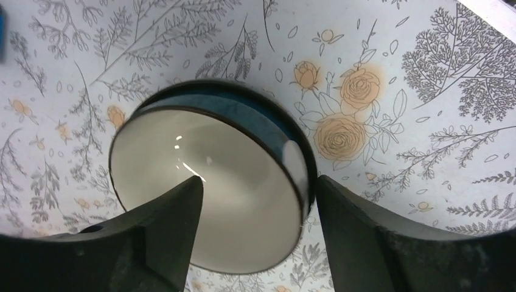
**Question:** how far forward along the gripper's axis is the small glossy white ceramic bowl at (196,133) relative to the finger tips
In mm, please. Just the number.
**Answer:** 11

**Question:** Would you say the small glossy white ceramic bowl is left or right of the gripper?
**Answer:** left

